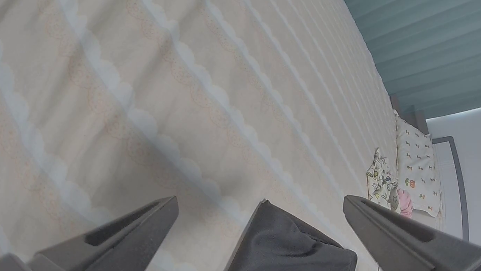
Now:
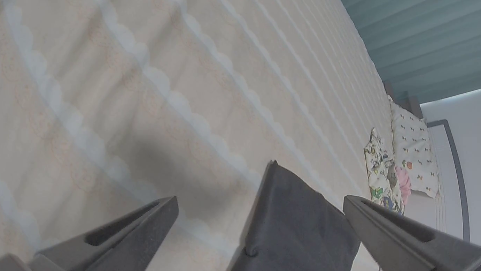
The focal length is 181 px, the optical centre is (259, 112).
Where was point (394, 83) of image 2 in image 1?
[400, 97]
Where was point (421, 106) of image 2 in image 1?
[427, 121]
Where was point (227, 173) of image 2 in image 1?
[218, 217]
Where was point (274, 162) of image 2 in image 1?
[266, 202]
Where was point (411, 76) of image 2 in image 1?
[418, 91]
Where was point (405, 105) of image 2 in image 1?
[411, 120]
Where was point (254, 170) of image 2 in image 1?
[246, 211]
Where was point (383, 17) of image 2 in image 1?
[392, 30]
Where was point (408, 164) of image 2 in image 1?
[411, 183]
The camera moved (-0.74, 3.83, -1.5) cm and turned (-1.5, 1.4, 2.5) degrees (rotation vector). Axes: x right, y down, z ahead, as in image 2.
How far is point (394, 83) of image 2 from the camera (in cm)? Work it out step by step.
Match in image 1: (400, 97)
Lens distortion: too large to triangulate
Depth by eye ≈ 147.5 cm
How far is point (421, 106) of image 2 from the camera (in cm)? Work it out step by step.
Match in image 1: (427, 121)
Lens distortion: too large to triangulate
Depth by eye ≈ 140.0 cm
